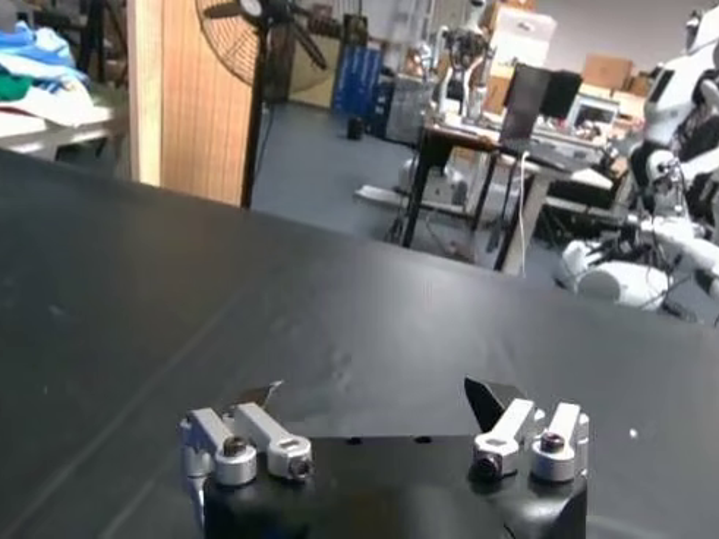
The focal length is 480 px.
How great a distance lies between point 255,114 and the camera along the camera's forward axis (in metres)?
1.471

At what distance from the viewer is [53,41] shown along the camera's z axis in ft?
3.198

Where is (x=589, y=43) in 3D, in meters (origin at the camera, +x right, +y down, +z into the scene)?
(3.063, -3.012, 6.462)

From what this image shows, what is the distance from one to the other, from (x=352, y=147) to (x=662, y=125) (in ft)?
11.246

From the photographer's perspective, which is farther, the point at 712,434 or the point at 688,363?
the point at 688,363

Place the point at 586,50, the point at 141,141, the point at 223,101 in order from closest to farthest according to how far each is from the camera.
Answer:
the point at 141,141 → the point at 223,101 → the point at 586,50

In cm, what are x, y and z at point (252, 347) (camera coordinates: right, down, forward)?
(-8.5, 6.2, 38.1)

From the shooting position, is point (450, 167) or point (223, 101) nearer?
point (223, 101)

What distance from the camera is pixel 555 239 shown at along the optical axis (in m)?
3.732

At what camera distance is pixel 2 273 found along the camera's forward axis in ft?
1.327

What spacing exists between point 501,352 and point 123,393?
1.046ft

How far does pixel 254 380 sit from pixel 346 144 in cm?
532.2

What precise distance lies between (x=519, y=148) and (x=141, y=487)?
1.578 meters

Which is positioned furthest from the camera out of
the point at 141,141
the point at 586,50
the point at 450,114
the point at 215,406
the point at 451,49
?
the point at 586,50

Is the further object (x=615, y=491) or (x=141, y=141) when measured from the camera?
(x=141, y=141)

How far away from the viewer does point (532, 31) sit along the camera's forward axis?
20.301 ft

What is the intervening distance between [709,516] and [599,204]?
400.3 cm

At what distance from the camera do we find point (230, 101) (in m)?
1.914

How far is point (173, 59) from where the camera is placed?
186.2cm

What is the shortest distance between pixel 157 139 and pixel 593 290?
228.7 centimetres

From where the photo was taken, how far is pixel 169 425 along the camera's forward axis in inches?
11.59

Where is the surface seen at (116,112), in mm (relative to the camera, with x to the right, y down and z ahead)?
(-557, -360, 1095)

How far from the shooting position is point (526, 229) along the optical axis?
171.8cm
